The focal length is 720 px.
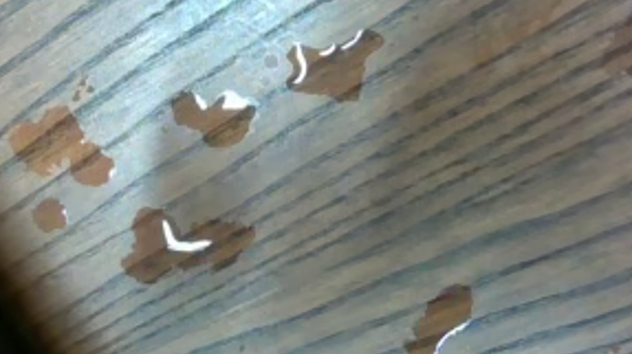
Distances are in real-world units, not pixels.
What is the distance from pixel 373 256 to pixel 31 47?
0.322ft

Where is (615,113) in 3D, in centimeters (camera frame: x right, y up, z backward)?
(6.4, 1.3, -16.9)

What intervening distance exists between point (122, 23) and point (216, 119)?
1.27 inches

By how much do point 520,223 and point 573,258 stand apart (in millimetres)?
15

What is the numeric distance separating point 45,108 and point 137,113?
24mm

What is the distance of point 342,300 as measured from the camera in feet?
0.59

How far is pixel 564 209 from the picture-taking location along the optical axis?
0.569 feet

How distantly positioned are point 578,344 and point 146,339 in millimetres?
107

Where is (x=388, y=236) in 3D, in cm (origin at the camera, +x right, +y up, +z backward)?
(1.7, -1.5, -17.6)

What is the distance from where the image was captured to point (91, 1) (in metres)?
0.17

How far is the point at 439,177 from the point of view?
0.568ft

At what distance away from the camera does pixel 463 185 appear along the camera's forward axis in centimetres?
17.3

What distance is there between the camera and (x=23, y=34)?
0.555ft

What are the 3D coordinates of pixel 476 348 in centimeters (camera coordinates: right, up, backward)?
(3.9, -4.2, -18.1)

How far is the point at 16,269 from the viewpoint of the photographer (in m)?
0.18

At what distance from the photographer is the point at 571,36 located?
0.17 m

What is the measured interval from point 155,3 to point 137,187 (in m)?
0.04

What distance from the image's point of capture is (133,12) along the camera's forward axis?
167 mm
